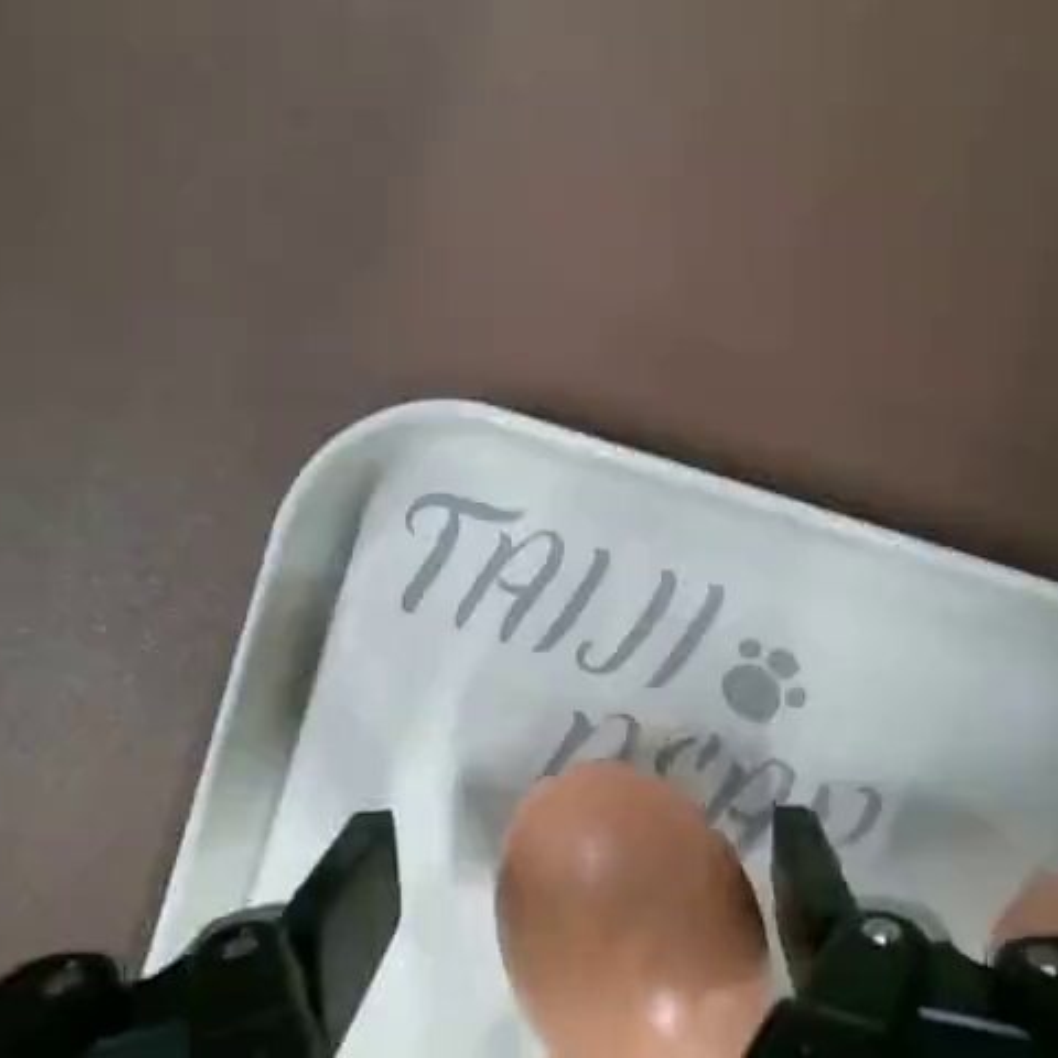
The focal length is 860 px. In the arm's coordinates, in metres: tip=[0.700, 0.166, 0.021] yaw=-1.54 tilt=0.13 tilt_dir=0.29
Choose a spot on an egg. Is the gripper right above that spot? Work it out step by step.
Egg: at (629, 898)
Where the gripper would land: (590, 831)
Offset right in the image ≈ 0.008 m
Offset up in the image ≈ -0.001 m
Image right, in the arm's axes = (cos(yaw), sin(yaw)) = (cos(-1.54), sin(-1.54)) = (0.031, -1.000)
Image up, in the arm's axes = (-sin(yaw), cos(yaw)) = (1.000, 0.031)
Move = offset right · image right + offset up · image up = 0.008 · (0.031, -1.000) + (-0.001) · (1.000, 0.031) = (-0.001, -0.008) m
Target = tip + move = (0.700, 0.166) + (-0.001, -0.008) = (0.699, 0.158) m
Distance to move = √((-0.001)² + (-0.008)²) = 0.008 m
Lined up (within 0.02 m)? 0.008 < 0.02, so yes
